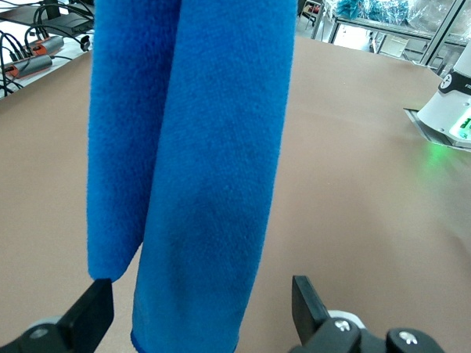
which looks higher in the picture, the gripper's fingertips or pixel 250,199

pixel 250,199

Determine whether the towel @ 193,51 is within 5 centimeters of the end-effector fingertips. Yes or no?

no

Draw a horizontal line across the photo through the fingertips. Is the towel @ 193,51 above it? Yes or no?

yes

